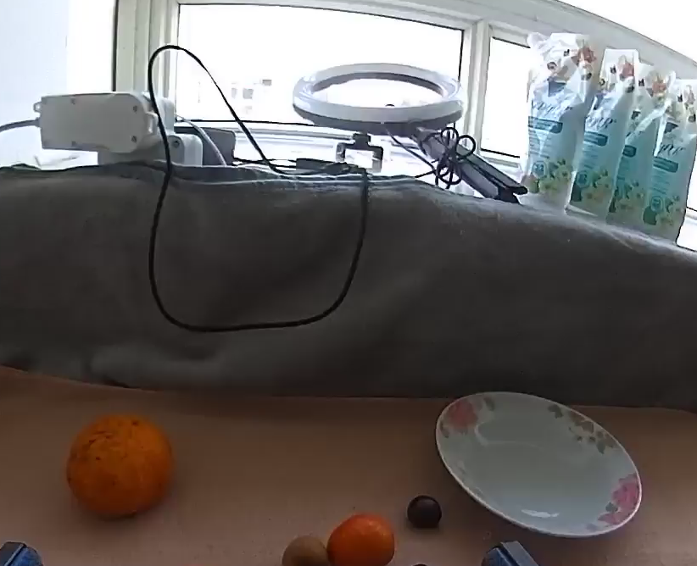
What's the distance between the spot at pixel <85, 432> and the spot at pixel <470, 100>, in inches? 43.5
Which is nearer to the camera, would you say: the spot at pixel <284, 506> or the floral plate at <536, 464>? spot at pixel <284, 506>
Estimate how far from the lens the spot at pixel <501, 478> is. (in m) 0.377
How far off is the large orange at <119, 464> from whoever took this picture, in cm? 27.8
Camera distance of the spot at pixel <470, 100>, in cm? 115.2
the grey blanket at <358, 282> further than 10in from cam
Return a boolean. true
